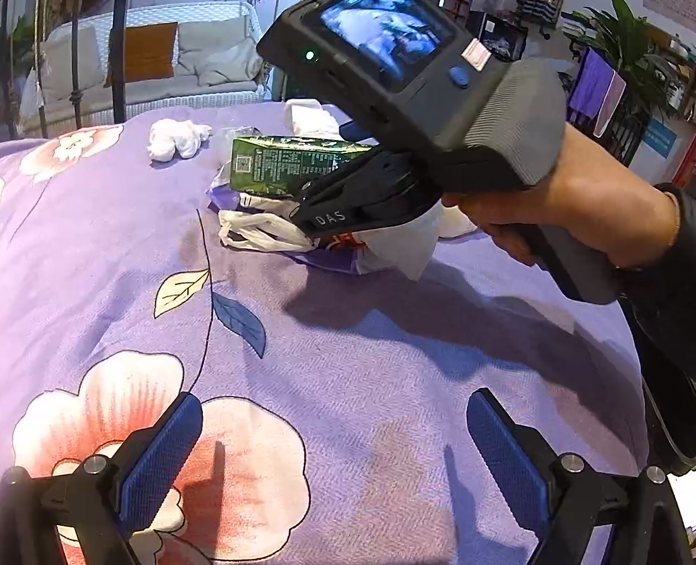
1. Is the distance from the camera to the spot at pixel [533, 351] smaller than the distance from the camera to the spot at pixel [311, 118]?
Yes.
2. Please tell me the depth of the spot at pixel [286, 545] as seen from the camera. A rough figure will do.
11 cm.
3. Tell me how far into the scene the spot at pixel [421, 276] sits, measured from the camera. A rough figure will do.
26 cm.
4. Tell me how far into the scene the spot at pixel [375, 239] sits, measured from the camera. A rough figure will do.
24 cm.
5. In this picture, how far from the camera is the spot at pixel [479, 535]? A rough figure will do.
12 cm.
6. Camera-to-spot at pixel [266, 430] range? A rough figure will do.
14 cm.
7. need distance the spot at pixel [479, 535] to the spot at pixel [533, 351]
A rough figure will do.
14 cm.
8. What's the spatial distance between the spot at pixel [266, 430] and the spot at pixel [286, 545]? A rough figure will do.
5 cm.
